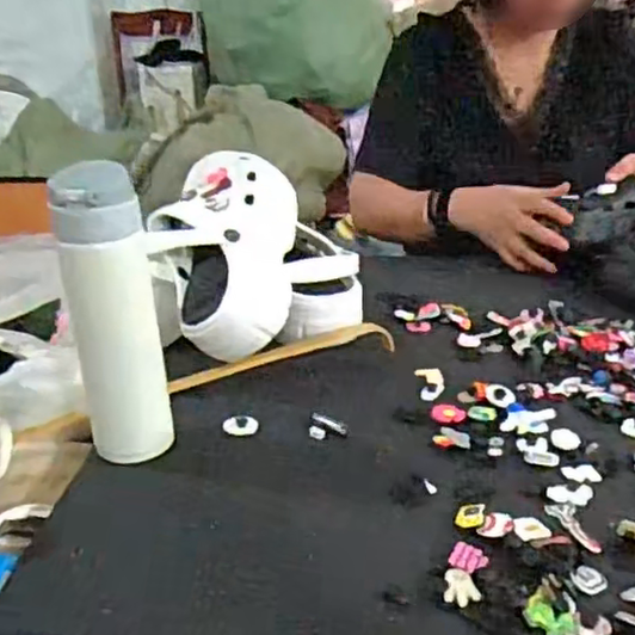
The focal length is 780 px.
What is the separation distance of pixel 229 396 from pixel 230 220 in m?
0.171

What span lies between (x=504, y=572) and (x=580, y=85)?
0.916 metres

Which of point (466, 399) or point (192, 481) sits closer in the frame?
point (192, 481)

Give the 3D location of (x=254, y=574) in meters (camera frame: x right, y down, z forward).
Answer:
(-0.048, 0.195, 0.585)

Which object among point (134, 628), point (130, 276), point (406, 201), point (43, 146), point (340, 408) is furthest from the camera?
point (43, 146)

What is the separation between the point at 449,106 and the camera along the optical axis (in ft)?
3.931

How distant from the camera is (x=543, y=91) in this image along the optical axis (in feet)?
3.867

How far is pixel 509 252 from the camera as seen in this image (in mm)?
1014

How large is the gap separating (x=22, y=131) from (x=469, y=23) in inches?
50.52

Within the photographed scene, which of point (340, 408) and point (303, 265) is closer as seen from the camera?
point (340, 408)

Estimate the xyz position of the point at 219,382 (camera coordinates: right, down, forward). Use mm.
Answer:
(-88, 58, 699)

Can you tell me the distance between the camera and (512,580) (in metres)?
0.483

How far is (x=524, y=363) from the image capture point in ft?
2.521

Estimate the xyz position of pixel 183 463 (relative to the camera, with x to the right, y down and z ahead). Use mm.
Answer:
(-109, 119, 633)

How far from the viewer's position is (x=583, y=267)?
0.973 m

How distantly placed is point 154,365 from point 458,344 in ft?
1.097

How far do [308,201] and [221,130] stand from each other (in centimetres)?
36.2

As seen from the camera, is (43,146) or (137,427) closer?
(137,427)

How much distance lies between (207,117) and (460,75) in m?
1.149

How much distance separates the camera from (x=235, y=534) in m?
0.605

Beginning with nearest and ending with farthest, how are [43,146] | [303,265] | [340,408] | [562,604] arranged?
1. [562,604]
2. [340,408]
3. [303,265]
4. [43,146]

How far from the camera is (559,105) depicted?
46.61 inches

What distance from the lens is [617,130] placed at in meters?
1.199
